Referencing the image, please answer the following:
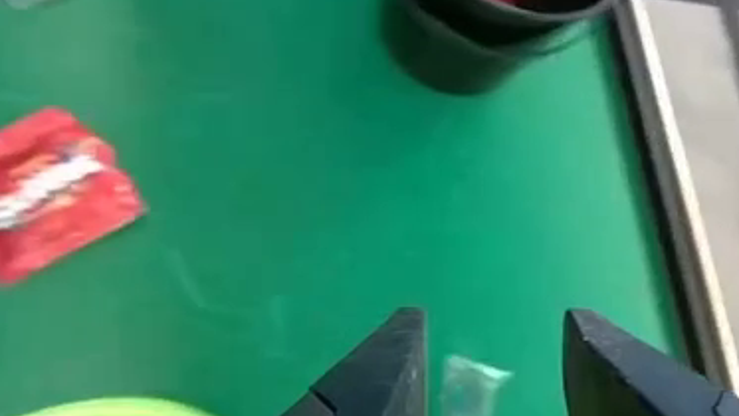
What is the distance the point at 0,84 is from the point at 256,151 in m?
0.139

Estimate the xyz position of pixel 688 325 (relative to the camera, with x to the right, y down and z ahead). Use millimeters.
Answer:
(221, 82, 421)

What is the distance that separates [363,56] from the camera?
1.441 ft

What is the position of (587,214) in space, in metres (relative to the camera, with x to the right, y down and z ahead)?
(0.153, 0.005, 0.438)

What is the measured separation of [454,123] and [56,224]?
9.60 inches

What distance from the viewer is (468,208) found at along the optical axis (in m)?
0.419

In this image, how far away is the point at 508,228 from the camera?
42.0cm

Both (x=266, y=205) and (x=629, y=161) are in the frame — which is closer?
(x=266, y=205)

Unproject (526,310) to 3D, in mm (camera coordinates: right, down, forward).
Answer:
(101, 65, 404)

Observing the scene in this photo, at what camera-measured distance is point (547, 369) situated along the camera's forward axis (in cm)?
39.3

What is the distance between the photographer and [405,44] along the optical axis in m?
0.417

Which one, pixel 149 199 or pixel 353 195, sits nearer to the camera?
pixel 149 199

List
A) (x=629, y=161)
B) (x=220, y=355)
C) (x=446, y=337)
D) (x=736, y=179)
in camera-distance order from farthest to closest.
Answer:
(x=736, y=179) > (x=629, y=161) > (x=446, y=337) > (x=220, y=355)

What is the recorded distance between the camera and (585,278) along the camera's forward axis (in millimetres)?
420

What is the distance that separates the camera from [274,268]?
0.379m

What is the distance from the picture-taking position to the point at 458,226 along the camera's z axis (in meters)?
0.413

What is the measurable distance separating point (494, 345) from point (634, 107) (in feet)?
0.714

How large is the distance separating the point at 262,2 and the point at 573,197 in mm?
246

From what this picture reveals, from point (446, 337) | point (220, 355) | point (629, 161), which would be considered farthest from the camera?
point (629, 161)

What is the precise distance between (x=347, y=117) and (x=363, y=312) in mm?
126

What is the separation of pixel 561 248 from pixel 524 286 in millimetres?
41

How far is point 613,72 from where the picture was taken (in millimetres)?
486
